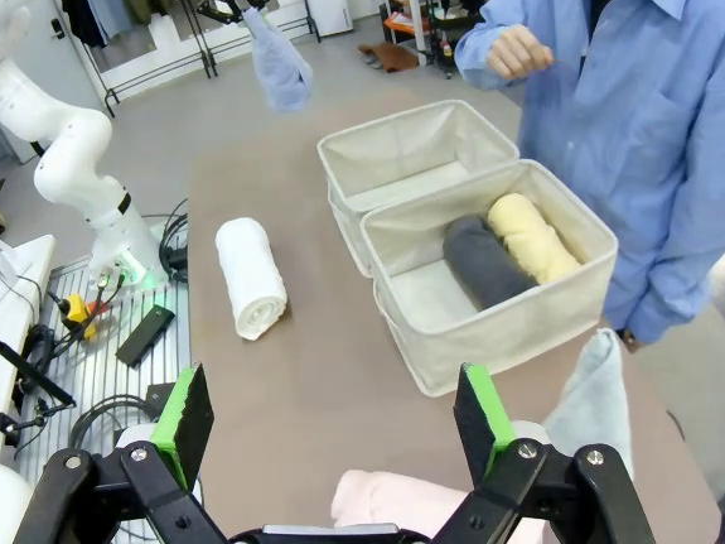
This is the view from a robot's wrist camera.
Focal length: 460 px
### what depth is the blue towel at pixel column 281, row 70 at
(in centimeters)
67.5 centimeters

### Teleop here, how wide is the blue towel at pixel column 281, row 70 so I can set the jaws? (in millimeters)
73 millimeters

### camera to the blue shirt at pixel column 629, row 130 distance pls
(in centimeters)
49.0 centimeters

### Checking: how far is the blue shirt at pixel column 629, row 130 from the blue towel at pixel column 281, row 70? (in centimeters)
51.8 centimeters

